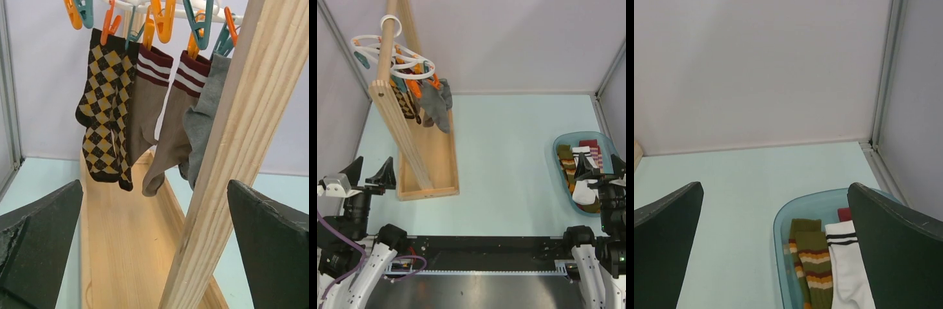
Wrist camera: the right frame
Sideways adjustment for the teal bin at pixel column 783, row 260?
1.3 cm right.
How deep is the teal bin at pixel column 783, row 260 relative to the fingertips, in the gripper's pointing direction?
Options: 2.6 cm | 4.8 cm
4.8 cm
